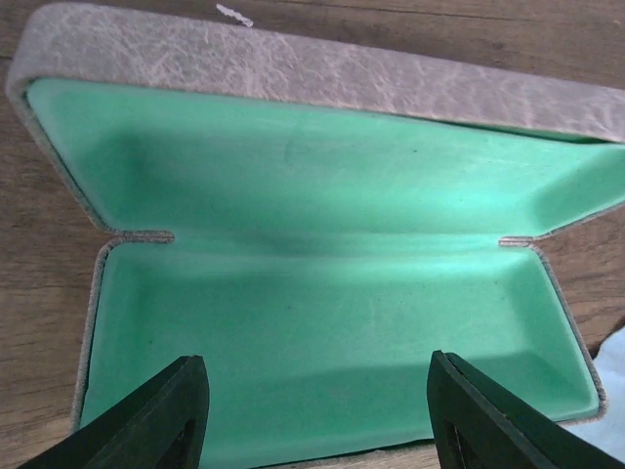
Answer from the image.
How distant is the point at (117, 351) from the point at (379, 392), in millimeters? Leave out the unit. 87
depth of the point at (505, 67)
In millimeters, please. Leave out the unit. 181
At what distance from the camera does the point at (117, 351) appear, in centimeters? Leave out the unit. 11.6
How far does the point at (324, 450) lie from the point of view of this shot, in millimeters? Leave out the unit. 122
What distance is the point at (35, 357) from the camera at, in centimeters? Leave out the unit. 11.6
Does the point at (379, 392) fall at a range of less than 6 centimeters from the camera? no
